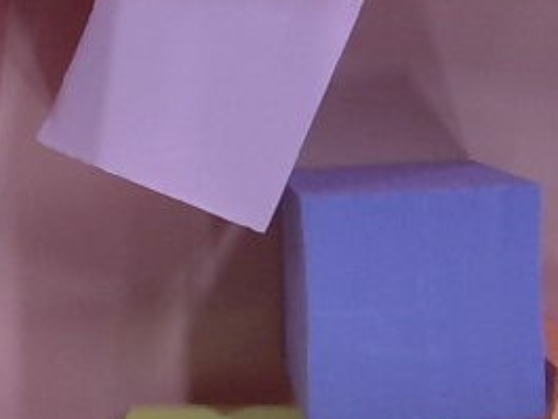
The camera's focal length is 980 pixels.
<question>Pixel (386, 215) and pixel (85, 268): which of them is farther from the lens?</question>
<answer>Pixel (85, 268)</answer>
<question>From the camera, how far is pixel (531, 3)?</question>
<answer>About 30.2 cm</answer>
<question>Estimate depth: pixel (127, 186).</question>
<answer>About 29.8 cm</answer>
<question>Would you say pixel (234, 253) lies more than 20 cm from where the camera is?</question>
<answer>Yes</answer>
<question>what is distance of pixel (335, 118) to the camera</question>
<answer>About 30.2 cm</answer>
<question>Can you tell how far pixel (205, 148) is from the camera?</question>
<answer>About 24.0 cm</answer>
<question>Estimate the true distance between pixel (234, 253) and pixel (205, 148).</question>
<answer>About 7.2 cm</answer>
